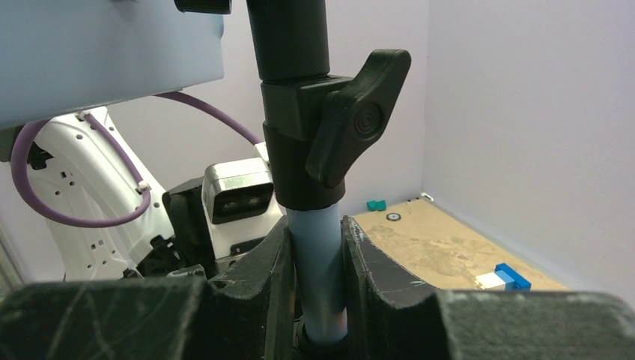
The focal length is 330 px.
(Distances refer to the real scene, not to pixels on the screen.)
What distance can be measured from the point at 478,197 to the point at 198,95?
2.286 feet

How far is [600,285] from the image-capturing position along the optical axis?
1.801 feet

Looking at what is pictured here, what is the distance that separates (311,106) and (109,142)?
335 millimetres

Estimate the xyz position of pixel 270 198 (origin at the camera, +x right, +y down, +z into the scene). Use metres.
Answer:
(-0.038, 0.010, 0.233)

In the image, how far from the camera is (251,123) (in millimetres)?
770

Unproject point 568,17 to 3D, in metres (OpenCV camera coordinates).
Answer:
(0.407, -0.277, 0.534)

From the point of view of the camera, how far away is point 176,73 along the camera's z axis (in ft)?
0.42

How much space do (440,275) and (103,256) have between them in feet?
1.86

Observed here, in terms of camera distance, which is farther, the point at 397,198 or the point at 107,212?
the point at 397,198

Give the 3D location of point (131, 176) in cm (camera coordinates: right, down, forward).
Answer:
(-20.2, -0.9, 33.9)

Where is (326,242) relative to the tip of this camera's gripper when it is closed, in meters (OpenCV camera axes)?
(0.003, -0.006, -0.037)

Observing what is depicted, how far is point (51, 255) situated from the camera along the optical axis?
71.1 cm

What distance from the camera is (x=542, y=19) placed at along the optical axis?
0.57 metres

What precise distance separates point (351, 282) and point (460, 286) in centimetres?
60.7

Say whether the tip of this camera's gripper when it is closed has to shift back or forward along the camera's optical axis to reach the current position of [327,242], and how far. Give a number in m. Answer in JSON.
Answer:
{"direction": "back", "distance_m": 0.036}

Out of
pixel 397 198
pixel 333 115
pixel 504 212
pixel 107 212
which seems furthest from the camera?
pixel 397 198

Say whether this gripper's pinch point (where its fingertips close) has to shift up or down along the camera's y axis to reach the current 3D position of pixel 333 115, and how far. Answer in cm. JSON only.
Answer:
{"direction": "up", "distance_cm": 4.4}

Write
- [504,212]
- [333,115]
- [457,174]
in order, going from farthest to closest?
[457,174] > [504,212] > [333,115]

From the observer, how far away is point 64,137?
12.42 inches

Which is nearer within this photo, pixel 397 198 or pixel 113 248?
pixel 113 248

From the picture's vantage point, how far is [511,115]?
66.5 centimetres

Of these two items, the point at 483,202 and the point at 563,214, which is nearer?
the point at 563,214

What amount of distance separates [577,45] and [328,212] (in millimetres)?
635

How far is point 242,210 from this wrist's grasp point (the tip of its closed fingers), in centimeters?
9.9

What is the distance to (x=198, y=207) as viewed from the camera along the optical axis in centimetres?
27.3

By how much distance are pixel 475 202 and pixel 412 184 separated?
22.7 centimetres

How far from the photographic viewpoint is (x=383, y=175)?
0.95 meters
